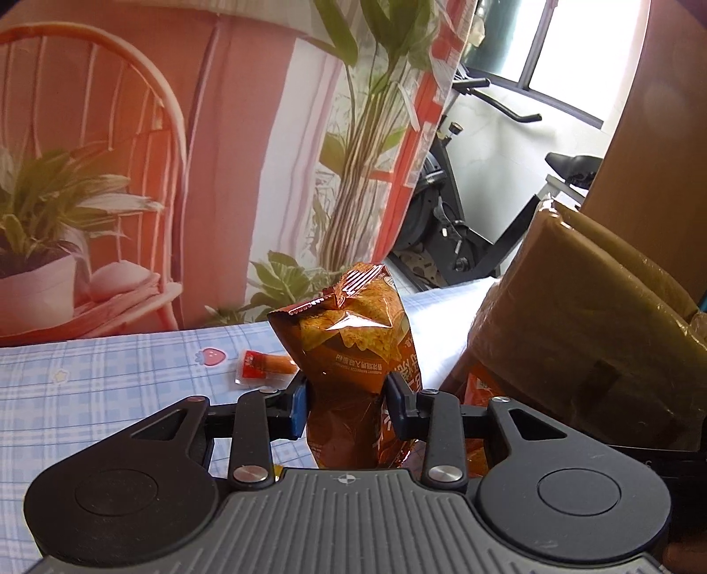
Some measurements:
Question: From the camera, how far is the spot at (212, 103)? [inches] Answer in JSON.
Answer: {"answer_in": 11.4}

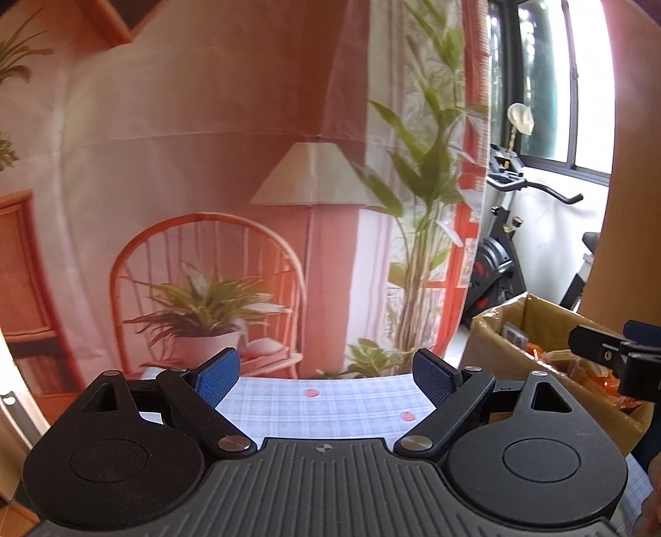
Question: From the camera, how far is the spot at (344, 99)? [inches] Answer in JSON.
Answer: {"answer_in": 19.9}

